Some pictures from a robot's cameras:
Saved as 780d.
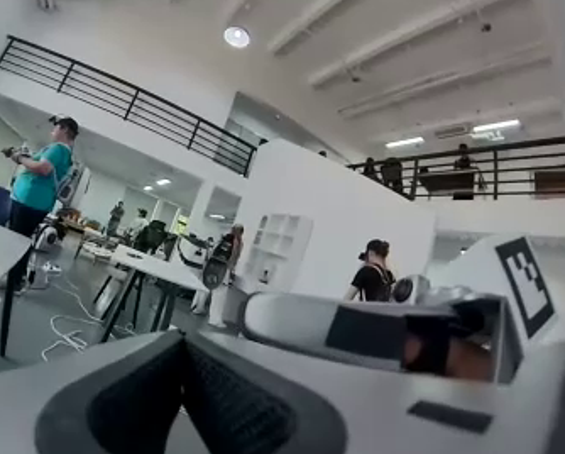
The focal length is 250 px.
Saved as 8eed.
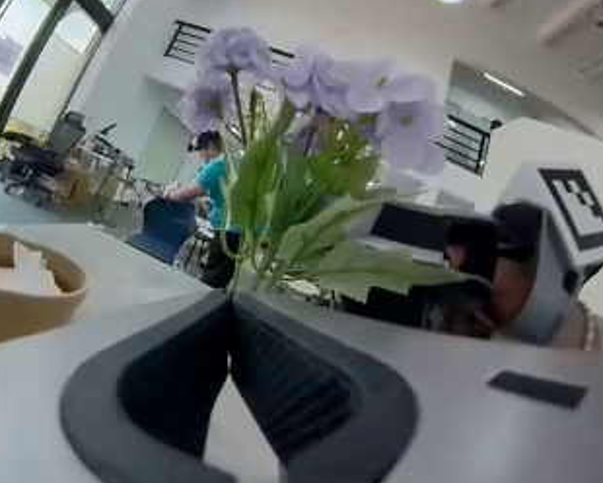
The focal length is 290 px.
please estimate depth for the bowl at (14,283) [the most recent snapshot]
0.9 ft.
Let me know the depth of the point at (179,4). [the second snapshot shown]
The camera is 12.9 ft from the point at (179,4).
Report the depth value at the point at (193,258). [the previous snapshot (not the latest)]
Estimated at 14.5 ft.
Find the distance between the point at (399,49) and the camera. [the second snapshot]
Around 15.7 ft.
